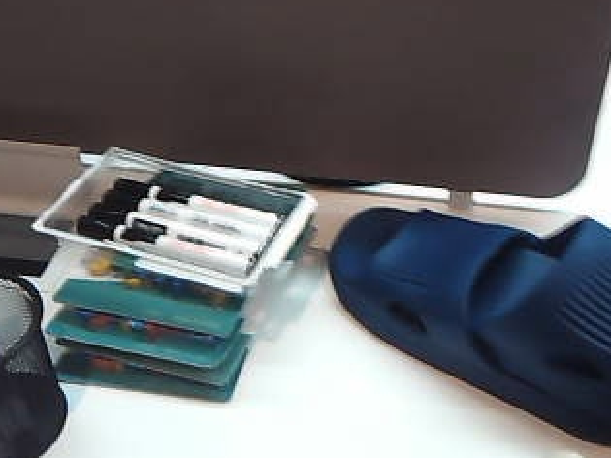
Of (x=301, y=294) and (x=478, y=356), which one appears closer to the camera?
(x=478, y=356)

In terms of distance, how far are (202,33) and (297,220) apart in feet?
0.572

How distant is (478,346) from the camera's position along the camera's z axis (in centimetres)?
58.8

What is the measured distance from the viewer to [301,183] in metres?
0.794

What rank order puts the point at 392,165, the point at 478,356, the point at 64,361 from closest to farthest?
the point at 478,356 → the point at 64,361 → the point at 392,165

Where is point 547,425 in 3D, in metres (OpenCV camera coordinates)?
(0.164, 0.133, 0.589)

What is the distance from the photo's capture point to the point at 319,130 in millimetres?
728

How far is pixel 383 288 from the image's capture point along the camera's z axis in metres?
0.639

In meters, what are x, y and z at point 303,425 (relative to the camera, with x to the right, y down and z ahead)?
(-0.001, 0.132, 0.600)

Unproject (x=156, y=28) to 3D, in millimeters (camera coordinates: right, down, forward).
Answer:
(-115, -155, 693)

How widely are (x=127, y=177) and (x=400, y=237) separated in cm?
21.4

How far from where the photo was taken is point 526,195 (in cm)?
72.8

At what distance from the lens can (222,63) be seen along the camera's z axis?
0.701 m

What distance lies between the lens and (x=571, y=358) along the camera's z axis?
1.781ft

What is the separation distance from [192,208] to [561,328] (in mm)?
283

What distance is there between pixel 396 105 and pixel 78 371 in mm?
308

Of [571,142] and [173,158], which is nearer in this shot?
[571,142]

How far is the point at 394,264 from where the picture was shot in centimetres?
64.1

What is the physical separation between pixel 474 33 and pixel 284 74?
0.155 metres

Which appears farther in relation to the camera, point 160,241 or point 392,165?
point 392,165

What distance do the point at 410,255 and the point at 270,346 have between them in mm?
122

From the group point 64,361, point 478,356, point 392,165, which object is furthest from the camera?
point 392,165

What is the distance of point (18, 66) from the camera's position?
746 millimetres
